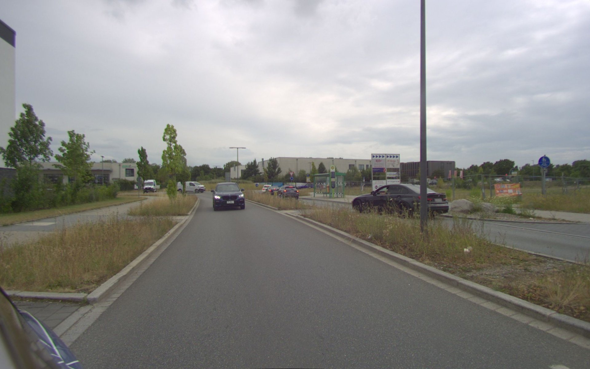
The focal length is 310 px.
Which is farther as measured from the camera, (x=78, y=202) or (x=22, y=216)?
(x=78, y=202)

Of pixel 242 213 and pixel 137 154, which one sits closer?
pixel 242 213

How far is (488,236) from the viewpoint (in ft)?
21.1

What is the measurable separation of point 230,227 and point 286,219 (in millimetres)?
3005

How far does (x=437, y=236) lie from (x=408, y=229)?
0.94 metres

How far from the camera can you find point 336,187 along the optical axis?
32.2 meters

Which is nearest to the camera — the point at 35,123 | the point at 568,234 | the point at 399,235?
the point at 399,235

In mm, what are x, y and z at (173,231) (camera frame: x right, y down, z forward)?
(-3701, 1472, 9678)

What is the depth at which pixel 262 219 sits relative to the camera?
43.3 ft

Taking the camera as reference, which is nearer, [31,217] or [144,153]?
[31,217]

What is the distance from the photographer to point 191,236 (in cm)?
918

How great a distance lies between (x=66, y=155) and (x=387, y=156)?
27.3m

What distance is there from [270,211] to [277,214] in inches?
80.8

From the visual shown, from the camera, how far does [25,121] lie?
65.8ft

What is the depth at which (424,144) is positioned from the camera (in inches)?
263

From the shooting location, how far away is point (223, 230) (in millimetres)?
10154

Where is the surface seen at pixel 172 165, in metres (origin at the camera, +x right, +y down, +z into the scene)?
(-8.78, -1.27, 22.75)

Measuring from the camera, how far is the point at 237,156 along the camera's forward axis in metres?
47.2

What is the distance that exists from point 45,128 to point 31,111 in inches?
51.2

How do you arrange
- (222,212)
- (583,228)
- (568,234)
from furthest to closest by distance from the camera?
(222,212)
(583,228)
(568,234)

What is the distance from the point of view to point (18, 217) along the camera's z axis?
14025 millimetres

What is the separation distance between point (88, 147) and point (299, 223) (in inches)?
1292

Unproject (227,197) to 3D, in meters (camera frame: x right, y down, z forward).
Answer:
(-3.84, 0.84, 18.59)
